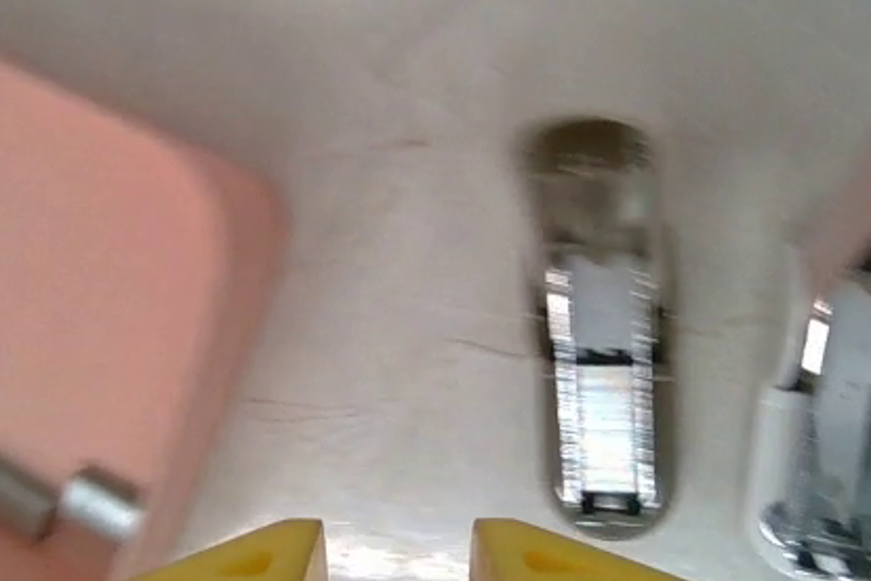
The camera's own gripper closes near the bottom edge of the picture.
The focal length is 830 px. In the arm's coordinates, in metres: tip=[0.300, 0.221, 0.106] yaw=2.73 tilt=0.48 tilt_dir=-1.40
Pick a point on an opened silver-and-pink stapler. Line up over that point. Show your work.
Opened silver-and-pink stapler: at (865, 344)
Going straight down, the gripper lands at: (508, 384)
Error right in the picture ≈ 0.064 m
Error up in the picture ≈ 0.015 m
Picture right, in the arm's axes = (cos(yaw), sin(yaw)) = (cos(2.73), sin(2.73)) = (-0.916, 0.400)
Picture up, in the arm's axes = (-sin(yaw), cos(yaw)) = (-0.400, -0.916)
Move = error right · picture right + error up · picture up = 0.064 · (-0.916, 0.400) + 0.015 · (-0.400, -0.916) = (-0.065, 0.012) m
Goal = tip + move = (0.300, 0.221) + (-0.065, 0.012) = (0.235, 0.233) m
Length of the move = √((-0.065)² + 0.012²) = 0.066 m
Lined up before the move (within 0.02 m)? 0.066 ≥ 0.02, so no
